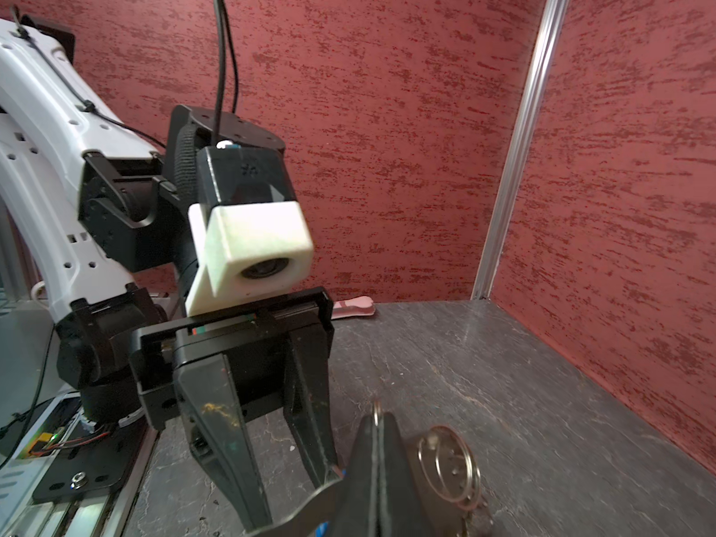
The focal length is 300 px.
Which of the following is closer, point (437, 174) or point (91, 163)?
point (91, 163)

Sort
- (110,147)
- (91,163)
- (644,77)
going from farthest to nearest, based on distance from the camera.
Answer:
(644,77) → (110,147) → (91,163)

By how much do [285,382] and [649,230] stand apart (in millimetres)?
629

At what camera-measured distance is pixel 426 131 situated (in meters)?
0.679

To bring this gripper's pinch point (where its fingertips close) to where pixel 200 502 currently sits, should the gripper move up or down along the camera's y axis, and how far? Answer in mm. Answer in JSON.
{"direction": "down", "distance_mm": 169}

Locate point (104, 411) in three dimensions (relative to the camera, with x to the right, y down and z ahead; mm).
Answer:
(-280, 148, 350)

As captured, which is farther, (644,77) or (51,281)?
(644,77)

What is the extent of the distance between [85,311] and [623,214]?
791 millimetres

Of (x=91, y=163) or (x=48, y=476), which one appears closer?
(x=91, y=163)

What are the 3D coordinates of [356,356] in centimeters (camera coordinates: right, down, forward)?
(0.0, 14.6, 54.4)

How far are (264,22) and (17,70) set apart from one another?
391 millimetres

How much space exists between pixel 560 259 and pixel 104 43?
92.9 centimetres

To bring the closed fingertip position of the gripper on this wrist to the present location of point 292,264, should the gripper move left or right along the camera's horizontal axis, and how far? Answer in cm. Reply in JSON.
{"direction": "left", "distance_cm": 3.0}

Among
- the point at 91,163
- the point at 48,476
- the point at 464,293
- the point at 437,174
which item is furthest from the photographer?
the point at 464,293

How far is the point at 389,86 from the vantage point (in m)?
0.625

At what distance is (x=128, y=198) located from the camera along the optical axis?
222mm

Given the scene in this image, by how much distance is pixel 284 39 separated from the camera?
551 mm

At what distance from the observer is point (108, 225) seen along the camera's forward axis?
0.223 meters

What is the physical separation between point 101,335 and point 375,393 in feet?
1.126

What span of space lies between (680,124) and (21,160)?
852 millimetres

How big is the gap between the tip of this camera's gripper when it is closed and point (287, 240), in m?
0.066

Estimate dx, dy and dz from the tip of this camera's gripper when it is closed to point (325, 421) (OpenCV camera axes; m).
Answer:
(-0.021, 0.018, 0.047)

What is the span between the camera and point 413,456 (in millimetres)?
101

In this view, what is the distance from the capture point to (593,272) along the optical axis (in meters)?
0.576

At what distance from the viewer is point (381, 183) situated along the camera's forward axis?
69.6 centimetres

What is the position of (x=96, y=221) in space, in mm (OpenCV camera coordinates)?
(-190, -32, 229)

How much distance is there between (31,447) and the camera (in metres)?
0.339
